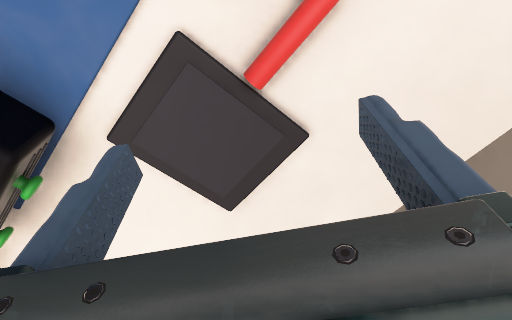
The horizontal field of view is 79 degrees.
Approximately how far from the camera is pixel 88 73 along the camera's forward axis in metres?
0.23

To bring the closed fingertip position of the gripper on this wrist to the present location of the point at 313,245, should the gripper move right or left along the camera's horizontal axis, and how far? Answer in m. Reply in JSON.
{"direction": "right", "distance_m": 0.017}

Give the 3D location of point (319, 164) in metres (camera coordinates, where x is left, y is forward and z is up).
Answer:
(-0.057, 0.281, -0.004)

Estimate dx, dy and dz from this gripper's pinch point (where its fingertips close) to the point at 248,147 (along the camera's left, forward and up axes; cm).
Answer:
(0.0, 10.8, 0.0)

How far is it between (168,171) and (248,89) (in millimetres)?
103

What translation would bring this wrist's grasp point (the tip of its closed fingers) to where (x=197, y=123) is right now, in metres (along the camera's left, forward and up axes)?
(0.040, 0.095, 0.019)

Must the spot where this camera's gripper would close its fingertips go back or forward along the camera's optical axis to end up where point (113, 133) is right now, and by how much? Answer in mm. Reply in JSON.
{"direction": "forward", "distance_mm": 99}

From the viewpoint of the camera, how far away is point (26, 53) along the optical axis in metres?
0.22

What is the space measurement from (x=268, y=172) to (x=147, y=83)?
0.403ft

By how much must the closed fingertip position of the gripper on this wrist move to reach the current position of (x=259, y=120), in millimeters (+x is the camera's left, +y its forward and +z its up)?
(-9, 95, 21)

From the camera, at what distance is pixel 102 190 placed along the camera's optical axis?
0.12 metres

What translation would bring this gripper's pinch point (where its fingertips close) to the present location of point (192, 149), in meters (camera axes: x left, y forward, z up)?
(0.047, 0.107, -0.001)

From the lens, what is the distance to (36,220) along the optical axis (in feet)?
1.01

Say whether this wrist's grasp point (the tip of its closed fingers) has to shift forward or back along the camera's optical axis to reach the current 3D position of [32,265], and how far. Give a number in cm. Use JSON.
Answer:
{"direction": "back", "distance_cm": 6.1}

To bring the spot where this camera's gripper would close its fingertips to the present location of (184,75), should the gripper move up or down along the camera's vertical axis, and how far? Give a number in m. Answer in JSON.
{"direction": "up", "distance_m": 0.051}

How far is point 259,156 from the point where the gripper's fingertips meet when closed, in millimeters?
114

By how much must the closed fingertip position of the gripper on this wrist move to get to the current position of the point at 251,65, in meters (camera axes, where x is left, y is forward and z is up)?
(-0.003, 0.067, 0.056)

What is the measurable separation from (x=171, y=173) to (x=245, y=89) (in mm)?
101

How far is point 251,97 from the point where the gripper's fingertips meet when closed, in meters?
0.09

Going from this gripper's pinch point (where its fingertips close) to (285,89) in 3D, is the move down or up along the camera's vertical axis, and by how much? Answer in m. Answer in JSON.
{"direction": "up", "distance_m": 0.044}
